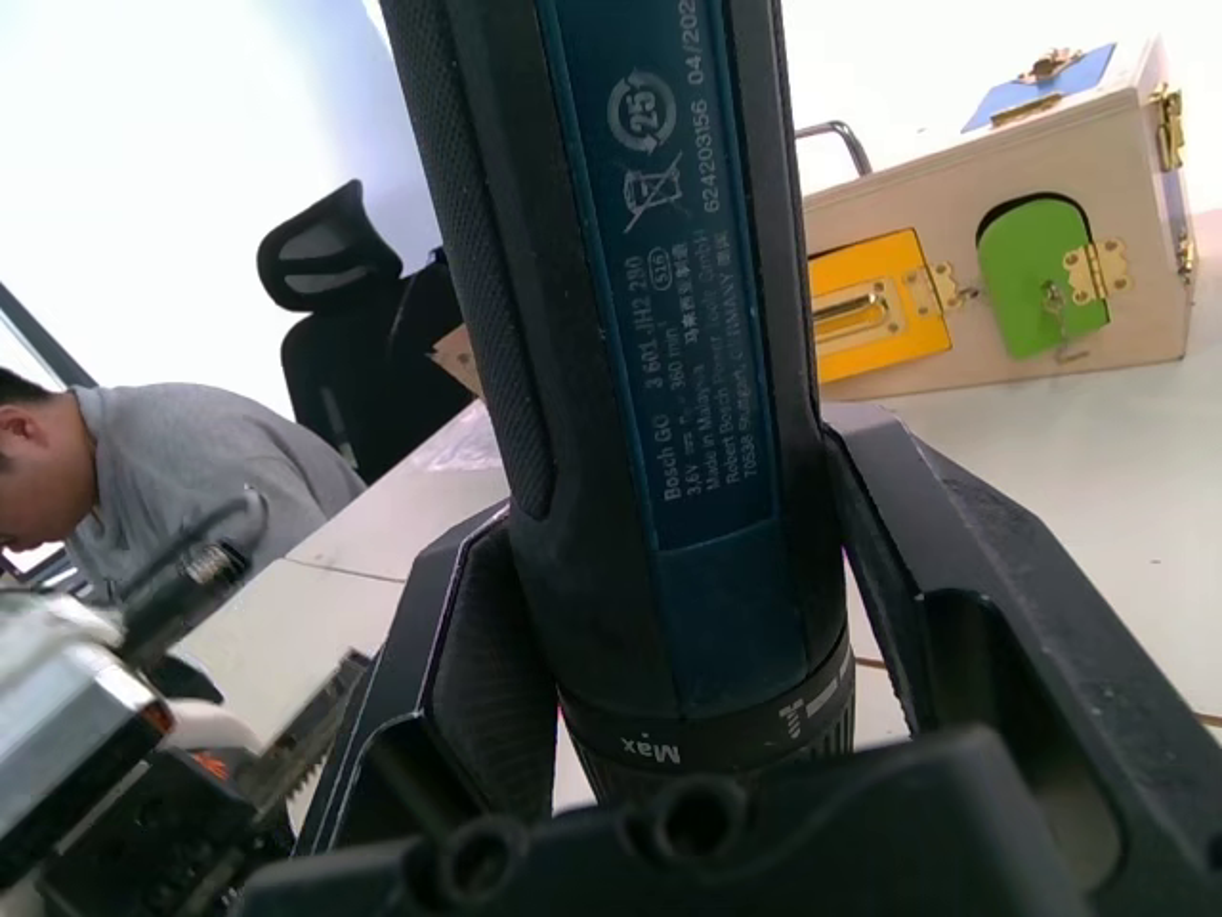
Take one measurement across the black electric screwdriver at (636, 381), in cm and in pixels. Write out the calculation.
True span ≈ 3.1 cm
Edge pixels: (487, 400), (813, 359)
Apparent span = √((813 - 487)² + (400 - 359)²) = 329 px
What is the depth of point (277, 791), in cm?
16.0
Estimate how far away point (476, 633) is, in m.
0.071
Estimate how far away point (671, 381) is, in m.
0.063
